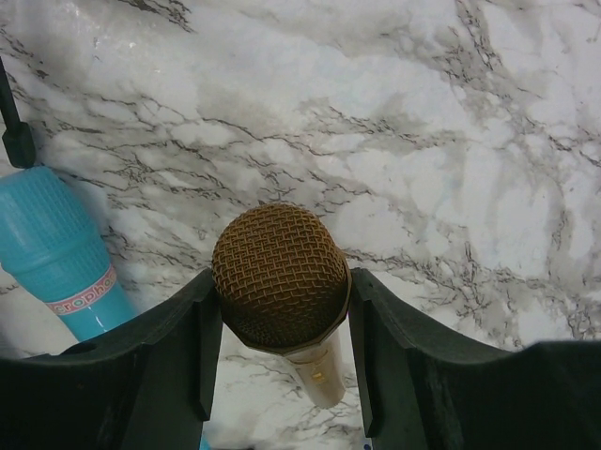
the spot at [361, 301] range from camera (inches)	5
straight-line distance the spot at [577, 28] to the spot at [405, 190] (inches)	7
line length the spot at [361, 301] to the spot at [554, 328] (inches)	15
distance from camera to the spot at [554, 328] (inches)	15
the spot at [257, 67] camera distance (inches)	8
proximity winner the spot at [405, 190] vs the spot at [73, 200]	spot at [73, 200]
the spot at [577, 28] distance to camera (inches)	11
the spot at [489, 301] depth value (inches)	13
